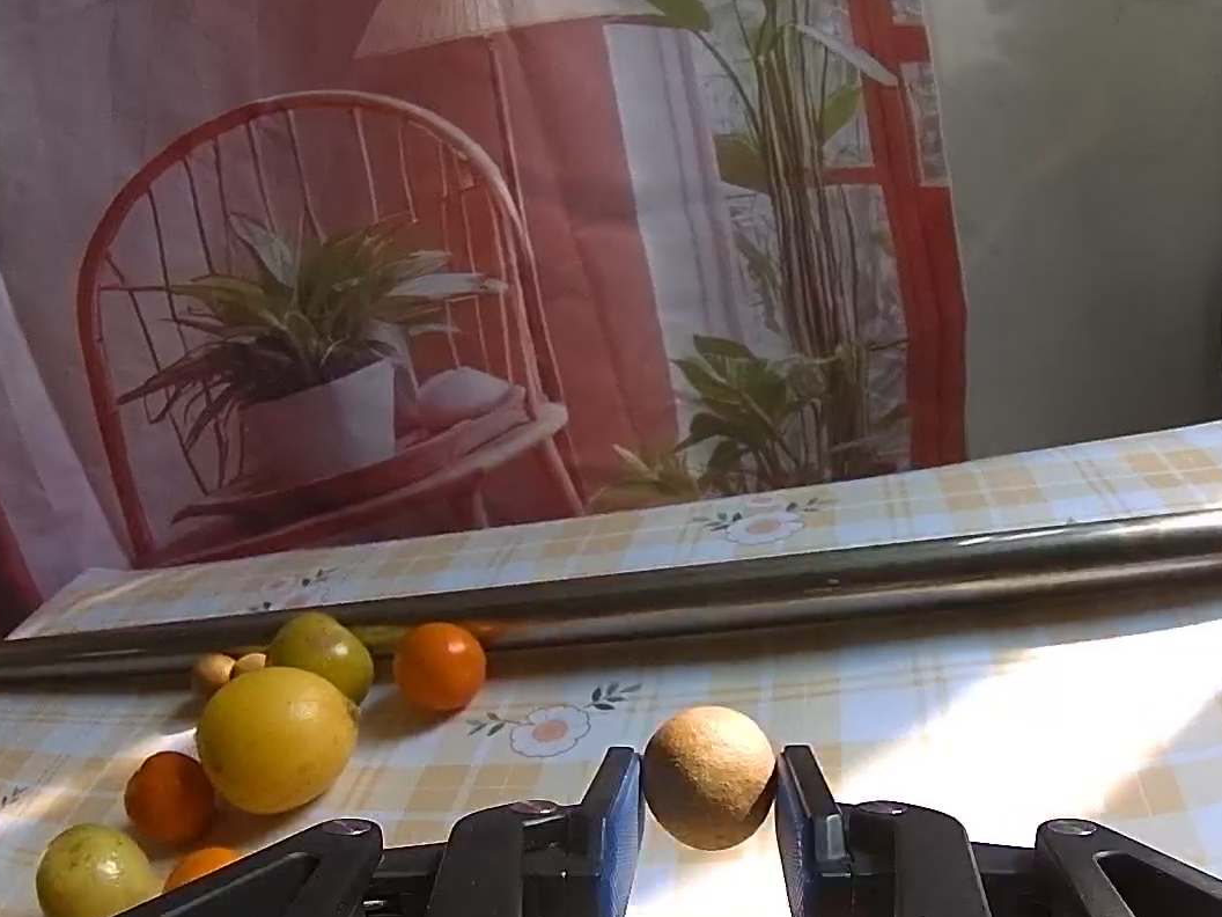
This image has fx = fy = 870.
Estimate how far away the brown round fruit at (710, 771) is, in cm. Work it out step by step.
Actual size ≈ 2.4 cm
Opposite edges: (710, 705), (710, 851)
Apparent size = 851 - 705 = 146 px
Depth = focal length · actual size / apparent size = 870 · 2.4 / 146 = 14.3 cm
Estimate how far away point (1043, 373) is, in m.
1.29
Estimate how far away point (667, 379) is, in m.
0.84
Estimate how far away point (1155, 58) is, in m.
1.05
